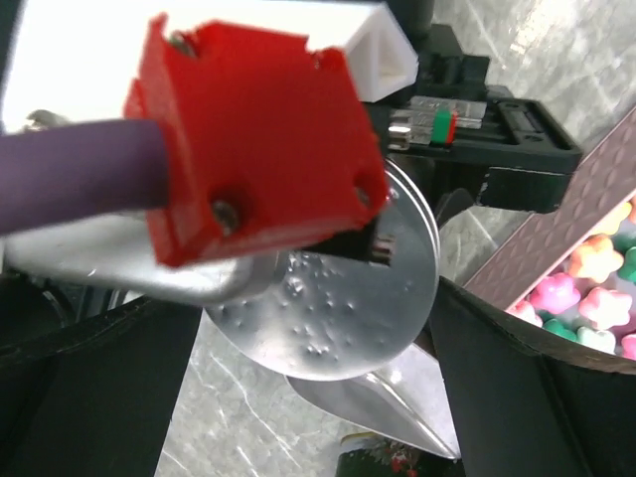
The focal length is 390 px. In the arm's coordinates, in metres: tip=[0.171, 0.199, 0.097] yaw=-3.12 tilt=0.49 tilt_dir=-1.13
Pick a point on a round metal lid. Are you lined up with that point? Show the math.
Round metal lid: pixel (339, 317)
Where the gripper would land: (311, 285)
Error right in the image: about 0.015 m
Error up in the image: about 0.002 m
Image right, in the arm's axes = (cos(yaw), sin(yaw)) = (cos(-3.12), sin(-3.12)) = (-1.000, -0.022)
Image up, in the arm's axes = (-sin(yaw), cos(yaw)) = (0.022, -1.000)
Move = error right * image right + error up * image up = 0.015 * (-1.000, -0.022) + 0.002 * (0.022, -1.000) = (-0.015, -0.002) m
Target = tip + move = (0.171, 0.199) + (-0.015, -0.002) = (0.156, 0.197) m
Distance to move = sqrt((-0.015)^2 + (-0.002)^2) = 0.015 m
Lined up (within 0.02 m)? 0.015 < 0.02, so yes
